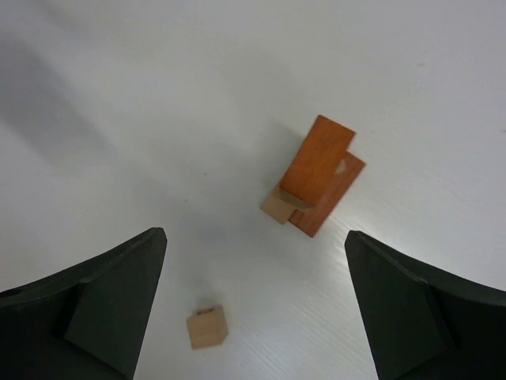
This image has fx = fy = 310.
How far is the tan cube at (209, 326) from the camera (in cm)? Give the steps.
True size ~ 3.7 cm
Edge pixels: (188, 331), (226, 323)
Apparent size = sqrt((226 - 188)**2 + (331 - 323)**2) = 39 px
Distance = focal length * true size / apparent size = 310 * 3.7 / 39 = 29.4 cm
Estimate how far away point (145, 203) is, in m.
0.336
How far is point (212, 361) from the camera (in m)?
0.311
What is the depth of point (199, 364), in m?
0.312
